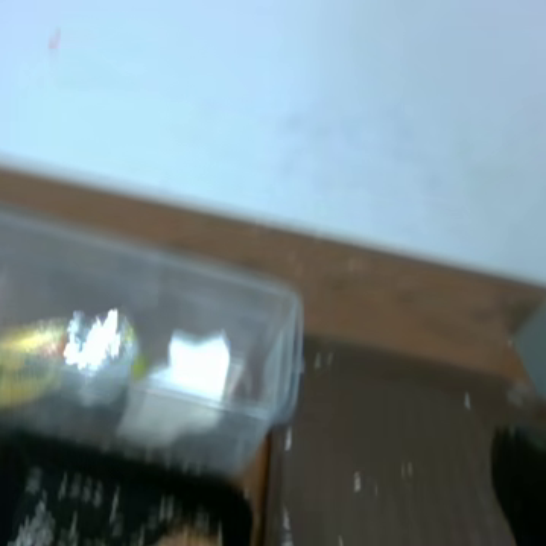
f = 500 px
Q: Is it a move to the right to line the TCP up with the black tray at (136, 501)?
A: No
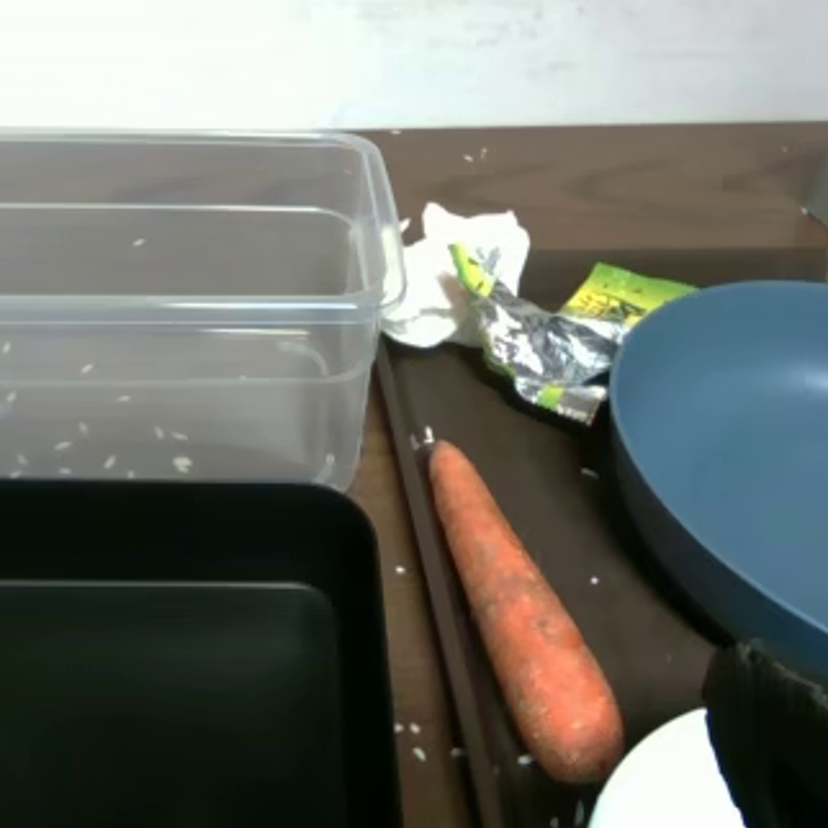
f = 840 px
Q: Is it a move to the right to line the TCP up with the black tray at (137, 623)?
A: No
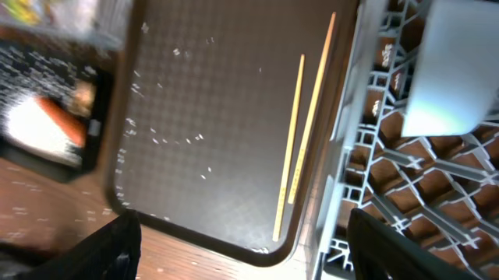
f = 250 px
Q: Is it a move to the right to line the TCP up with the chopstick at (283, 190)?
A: Yes
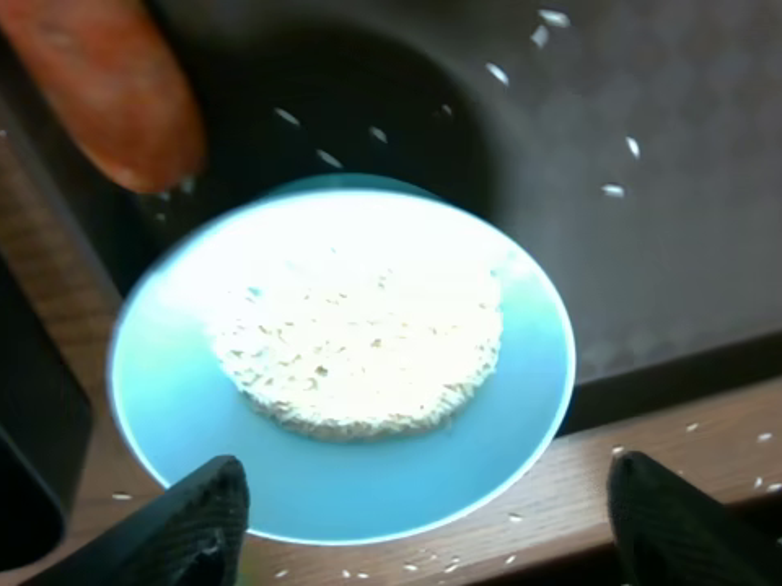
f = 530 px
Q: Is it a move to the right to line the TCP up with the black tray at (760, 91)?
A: Yes
